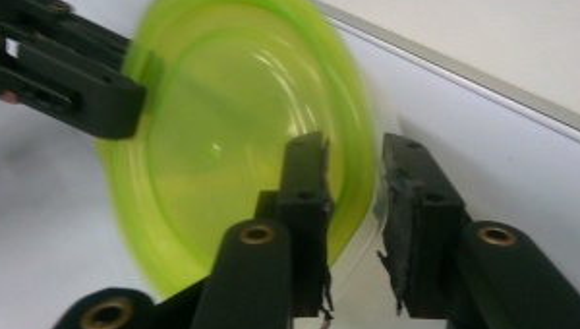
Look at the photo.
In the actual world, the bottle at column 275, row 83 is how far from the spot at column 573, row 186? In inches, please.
not found

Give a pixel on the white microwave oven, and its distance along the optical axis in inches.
white microwave oven not found

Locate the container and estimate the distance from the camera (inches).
column 231, row 122, 5.2 inches

